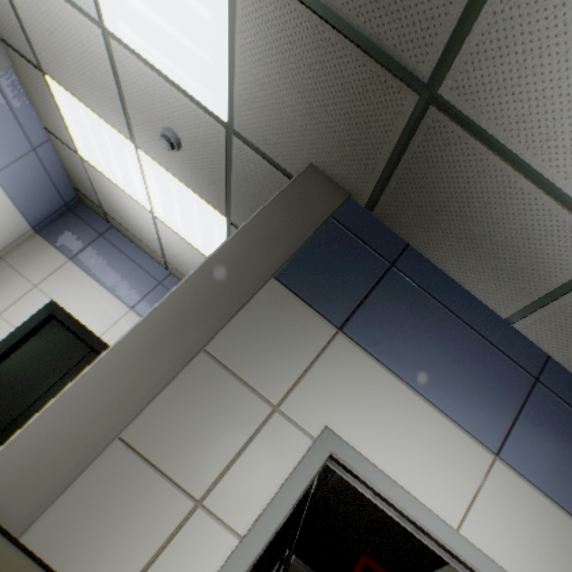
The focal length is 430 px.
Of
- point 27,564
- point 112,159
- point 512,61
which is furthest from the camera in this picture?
point 112,159

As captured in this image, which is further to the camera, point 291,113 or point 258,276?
point 291,113

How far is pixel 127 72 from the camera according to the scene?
320 centimetres

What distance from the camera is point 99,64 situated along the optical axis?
3.37 m

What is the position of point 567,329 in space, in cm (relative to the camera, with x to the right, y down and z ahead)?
(143, 22, 204)

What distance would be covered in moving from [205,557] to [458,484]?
1164mm

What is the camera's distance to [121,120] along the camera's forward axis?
375 cm

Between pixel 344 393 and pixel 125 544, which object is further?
pixel 344 393

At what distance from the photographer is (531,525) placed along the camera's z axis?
6.05 feet

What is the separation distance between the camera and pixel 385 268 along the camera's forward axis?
2.34m

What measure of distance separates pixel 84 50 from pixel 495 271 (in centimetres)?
312

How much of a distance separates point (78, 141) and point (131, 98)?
163 cm

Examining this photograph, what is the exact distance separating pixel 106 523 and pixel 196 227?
9.80 feet

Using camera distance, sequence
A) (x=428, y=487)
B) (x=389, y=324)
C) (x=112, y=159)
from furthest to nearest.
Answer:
(x=112, y=159) > (x=389, y=324) > (x=428, y=487)

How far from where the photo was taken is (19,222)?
5.66m

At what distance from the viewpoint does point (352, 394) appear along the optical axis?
2016 millimetres

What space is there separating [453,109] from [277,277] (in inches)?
42.5

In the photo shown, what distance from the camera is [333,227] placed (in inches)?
94.6

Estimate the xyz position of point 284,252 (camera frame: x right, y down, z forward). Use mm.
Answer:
(7, -161, 2266)

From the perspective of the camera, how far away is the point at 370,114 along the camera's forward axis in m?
2.03

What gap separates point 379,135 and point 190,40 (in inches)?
46.9

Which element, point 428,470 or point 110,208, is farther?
point 110,208

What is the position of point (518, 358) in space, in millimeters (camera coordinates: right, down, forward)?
(1271, 395, 2210)
